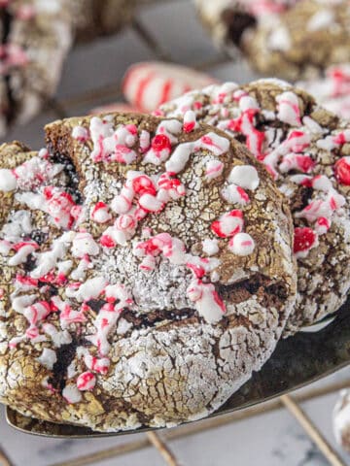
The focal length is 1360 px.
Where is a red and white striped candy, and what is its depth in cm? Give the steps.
Location: (159, 83)
Opposite edges: (122, 88), (212, 78)
Size in the image = √((212 − 122)² + (88 − 78)²) = 91 px
Actual size ≈ 2.9 cm
Distance from the camera = focal length × actual size / size in the image = 1360 × 2.9 / 91 = 43.3 cm
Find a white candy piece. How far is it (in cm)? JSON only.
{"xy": [289, 109], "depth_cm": 30.5}
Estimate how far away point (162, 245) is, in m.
0.284
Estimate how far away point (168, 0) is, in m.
0.510
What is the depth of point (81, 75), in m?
0.473
